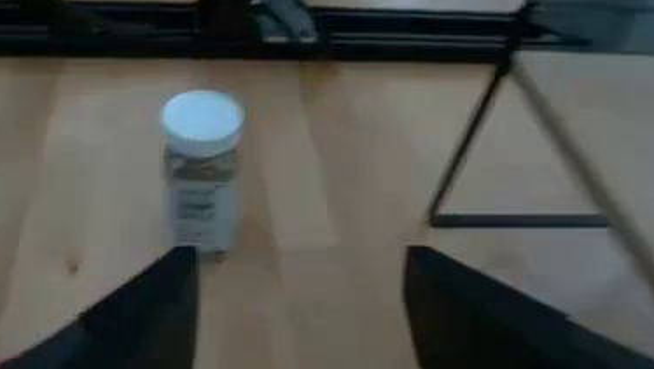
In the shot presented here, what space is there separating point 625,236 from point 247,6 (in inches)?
14.77

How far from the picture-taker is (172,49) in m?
0.522

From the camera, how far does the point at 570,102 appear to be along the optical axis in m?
0.308

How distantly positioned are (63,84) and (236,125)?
0.829 feet

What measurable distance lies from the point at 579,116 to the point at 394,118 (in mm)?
228

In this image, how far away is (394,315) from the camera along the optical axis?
37.0 cm

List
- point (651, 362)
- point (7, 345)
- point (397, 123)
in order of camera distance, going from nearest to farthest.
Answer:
point (651, 362) → point (7, 345) → point (397, 123)

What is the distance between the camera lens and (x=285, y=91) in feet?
1.703

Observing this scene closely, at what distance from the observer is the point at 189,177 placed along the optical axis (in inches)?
12.40

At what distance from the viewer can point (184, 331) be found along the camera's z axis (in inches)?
3.44

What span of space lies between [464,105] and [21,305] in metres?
0.411

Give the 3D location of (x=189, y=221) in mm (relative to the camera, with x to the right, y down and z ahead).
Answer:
(-84, 22, 340)

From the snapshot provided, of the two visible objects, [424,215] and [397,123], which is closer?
[424,215]

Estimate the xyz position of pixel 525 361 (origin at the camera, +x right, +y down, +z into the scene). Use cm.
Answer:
(2.3, 2.1, 7.1)

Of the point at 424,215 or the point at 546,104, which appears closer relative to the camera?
the point at 546,104

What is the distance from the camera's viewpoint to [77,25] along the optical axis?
0.486 m

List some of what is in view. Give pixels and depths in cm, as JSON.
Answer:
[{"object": "white-lidded jar", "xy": [203, 187], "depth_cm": 32.1}]

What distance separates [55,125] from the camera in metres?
0.437
